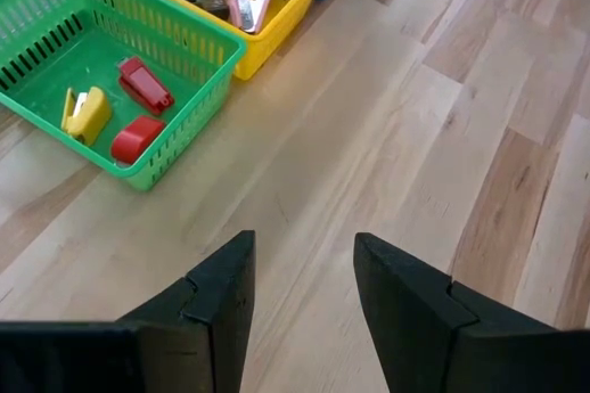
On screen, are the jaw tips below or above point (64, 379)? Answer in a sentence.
The jaw tips appear above point (64, 379) in the picture.
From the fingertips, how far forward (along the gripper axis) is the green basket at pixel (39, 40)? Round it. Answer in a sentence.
Along where the gripper points, the separation between its tips and the green basket at pixel (39, 40) is 7 in.
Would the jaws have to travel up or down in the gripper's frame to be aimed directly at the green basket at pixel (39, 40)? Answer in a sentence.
In the gripper's own frame, pointing straight at the green basket at pixel (39, 40) requires the gripper to move up.
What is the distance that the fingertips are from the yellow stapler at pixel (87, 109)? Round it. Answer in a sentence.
The distance from the fingertips to the yellow stapler at pixel (87, 109) is 8 in.
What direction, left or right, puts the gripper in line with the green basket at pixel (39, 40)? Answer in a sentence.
Relative to the gripper, the green basket at pixel (39, 40) is on the left.
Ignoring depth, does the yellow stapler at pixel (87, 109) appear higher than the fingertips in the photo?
Yes.
